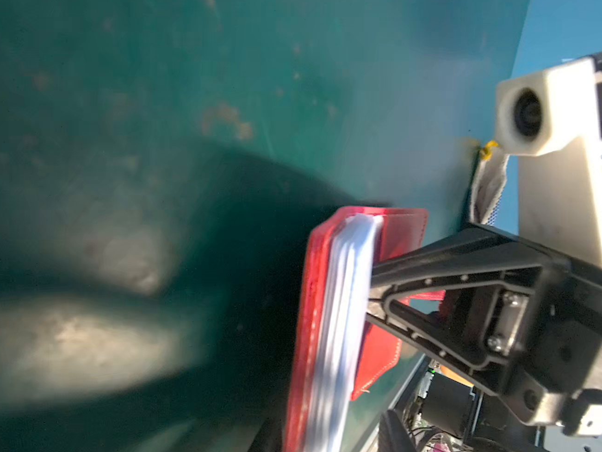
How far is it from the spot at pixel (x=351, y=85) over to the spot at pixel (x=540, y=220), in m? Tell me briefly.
The distance is about 0.121 metres.
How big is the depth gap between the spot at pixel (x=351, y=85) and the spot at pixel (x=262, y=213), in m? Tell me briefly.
by 0.021 metres
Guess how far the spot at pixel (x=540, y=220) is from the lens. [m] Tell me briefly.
It's 0.150 metres away.
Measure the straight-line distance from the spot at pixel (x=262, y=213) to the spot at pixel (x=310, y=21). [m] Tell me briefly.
Around 0.052 metres.
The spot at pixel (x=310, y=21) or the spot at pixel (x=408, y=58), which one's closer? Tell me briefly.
I'd say the spot at pixel (x=310, y=21).
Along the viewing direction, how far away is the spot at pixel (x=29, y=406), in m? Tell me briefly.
0.056 metres.
